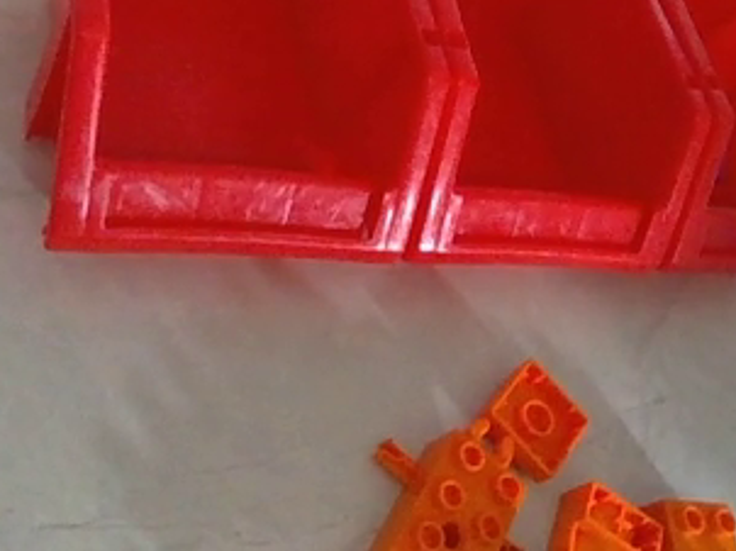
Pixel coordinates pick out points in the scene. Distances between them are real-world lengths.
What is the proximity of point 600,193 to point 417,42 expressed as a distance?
13.5 centimetres

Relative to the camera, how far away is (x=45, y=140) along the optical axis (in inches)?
12.45

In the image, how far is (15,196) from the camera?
0.303 metres

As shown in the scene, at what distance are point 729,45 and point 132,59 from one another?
0.314 metres

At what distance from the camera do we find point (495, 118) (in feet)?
1.396

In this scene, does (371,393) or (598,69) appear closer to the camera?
(371,393)

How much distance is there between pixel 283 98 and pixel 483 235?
9.5 cm

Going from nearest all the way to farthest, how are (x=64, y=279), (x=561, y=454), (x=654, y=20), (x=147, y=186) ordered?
1. (x=147, y=186)
2. (x=64, y=279)
3. (x=561, y=454)
4. (x=654, y=20)

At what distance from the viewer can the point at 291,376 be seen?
0.324 metres

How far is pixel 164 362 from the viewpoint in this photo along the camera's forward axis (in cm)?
30.5

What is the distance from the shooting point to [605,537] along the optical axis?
336mm

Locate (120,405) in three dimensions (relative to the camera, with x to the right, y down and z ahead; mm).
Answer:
(-75, 39, 292)

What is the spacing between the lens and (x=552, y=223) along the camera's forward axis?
14.10 inches

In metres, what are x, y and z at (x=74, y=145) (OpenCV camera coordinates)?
(-0.081, -0.036, 0.261)

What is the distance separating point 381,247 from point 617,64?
148 mm

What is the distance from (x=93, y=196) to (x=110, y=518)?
0.300 feet

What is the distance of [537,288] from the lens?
395mm

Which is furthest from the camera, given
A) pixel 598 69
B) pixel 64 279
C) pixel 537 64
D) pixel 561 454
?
pixel 537 64

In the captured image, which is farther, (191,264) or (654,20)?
(654,20)

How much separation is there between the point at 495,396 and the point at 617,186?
0.109 meters

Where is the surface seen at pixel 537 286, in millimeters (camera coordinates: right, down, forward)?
(69, 4, 396)

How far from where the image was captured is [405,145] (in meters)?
0.312

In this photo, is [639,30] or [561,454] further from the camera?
[639,30]
